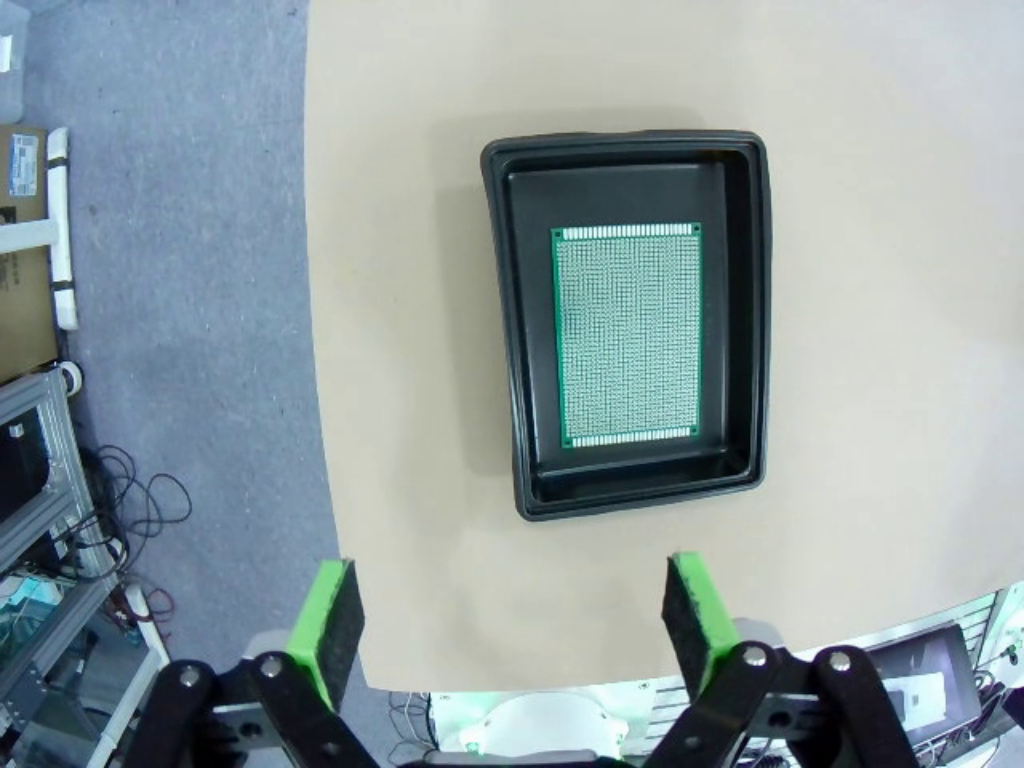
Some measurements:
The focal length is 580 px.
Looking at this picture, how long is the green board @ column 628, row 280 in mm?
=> ~119 millimeters
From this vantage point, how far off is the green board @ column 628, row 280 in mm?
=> ~291 millimeters
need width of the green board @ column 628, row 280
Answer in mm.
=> ~79 millimeters
